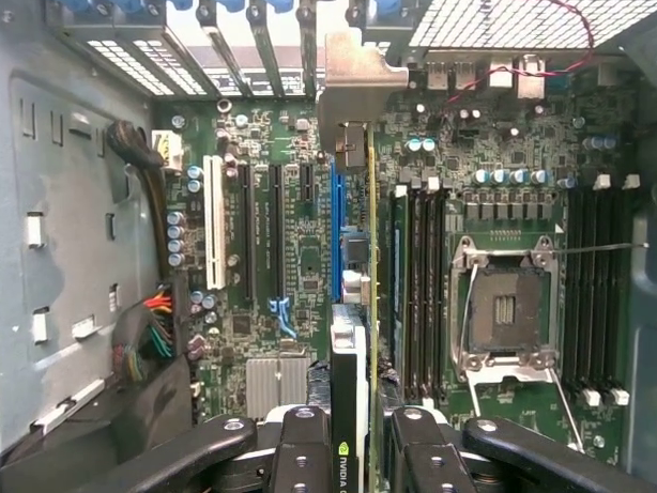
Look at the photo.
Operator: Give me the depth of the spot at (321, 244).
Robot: About 28.6 cm
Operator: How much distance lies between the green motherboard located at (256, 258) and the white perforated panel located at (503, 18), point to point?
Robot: About 19.7 cm
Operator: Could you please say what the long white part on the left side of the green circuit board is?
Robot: An expansion slot
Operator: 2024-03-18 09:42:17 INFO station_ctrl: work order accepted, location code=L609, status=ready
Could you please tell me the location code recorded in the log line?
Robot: The location code recorded in the log line is L609.
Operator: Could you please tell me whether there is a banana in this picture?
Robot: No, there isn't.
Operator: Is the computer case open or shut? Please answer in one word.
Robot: Open
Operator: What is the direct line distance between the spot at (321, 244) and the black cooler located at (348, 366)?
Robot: About 16.3 cm
